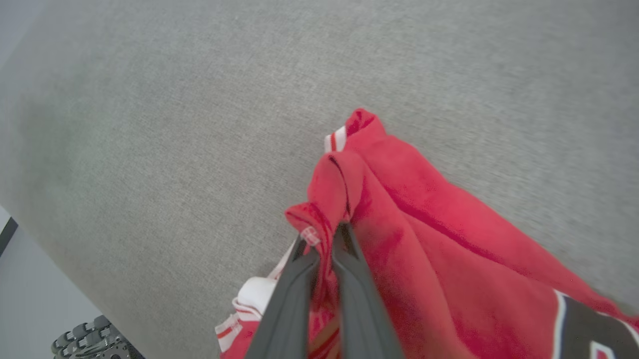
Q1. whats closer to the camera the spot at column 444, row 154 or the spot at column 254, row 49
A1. The spot at column 444, row 154

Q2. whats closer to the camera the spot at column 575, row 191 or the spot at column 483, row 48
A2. The spot at column 575, row 191

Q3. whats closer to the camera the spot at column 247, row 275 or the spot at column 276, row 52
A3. The spot at column 247, row 275

